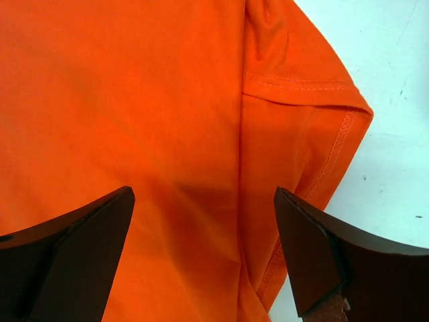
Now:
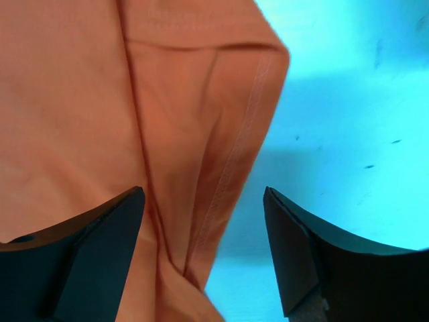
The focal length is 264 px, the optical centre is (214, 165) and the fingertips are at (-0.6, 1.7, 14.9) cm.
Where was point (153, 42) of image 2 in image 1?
[262, 98]
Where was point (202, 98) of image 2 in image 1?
[296, 144]
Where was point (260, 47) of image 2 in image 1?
[347, 107]
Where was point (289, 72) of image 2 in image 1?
[370, 128]
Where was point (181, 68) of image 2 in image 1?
[282, 118]
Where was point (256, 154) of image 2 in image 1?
[332, 193]
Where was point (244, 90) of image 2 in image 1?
[329, 140]
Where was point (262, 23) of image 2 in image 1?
[353, 90]
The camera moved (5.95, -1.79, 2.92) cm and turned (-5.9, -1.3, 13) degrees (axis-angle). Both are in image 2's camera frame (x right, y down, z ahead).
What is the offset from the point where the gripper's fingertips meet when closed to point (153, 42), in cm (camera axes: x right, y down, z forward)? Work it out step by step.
Match in image 1: (262, 98)
Lens distortion: small
Without the rotation = (262, 98) rotated by (5.9, 1.3, -13) degrees = (250, 58)
Disparity in x = 250 - 153 = 97 px
Pixels from centre = 250 - 214 = 36 px
Depth = (focal length * move right - pixels from centre * move ahead) / disparity = (264 * 5.95 - 36 * 2.92) / 97 = (1570.8 - 105.12) / 97 = 1465.68 / 97 = 15.1 cm
Right of the camera = (x - centre x) * depth / focal length = (153 - 214) * 15.1 / 264 = -3.5 cm
Down from the camera = (y - centre y) * depth / focal length = (42 - 165) * 15.1 / 264 = -7.0 cm
From the fingertips = (right, down, depth) - fingertips = (-3.5, -7.0, 15.1) - (-0.6, 1.7, 14.9) = (-2.9, -8.7, 0.2) cm
Would the fingertips close on that exact spot? no
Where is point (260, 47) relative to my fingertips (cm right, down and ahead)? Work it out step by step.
Match in image 1: (347, 107)
Lens distortion: small
Without the rotation = (347, 107) rotated by (5.9, 1.3, -13) degrees = (339, 46)
Disparity in x = 339 - 260 = 79 px
Pixels from centre = 339 - 214 = 125 px
Depth = (focal length * move right - pixels from centre * move ahead) / disparity = (264 * 5.95 - 125 * 2.92) / 79 = (1570.8 - 365) / 79 = 1205.8 / 79 = 15.3 cm
Right of the camera = (x - centre x) * depth / focal length = (260 - 214) * 15.3 / 264 = 2.7 cm
Down from the camera = (y - centre y) * depth / focal length = (47 - 165) * 15.3 / 264 = -6.8 cm
From the fingertips = (right, down, depth) - fingertips = (2.7, -6.8, 15.3) - (-0.6, 1.7, 14.9) = (3.3, -8.5, 0.4) cm
Would the fingertips close on that exact spot? no
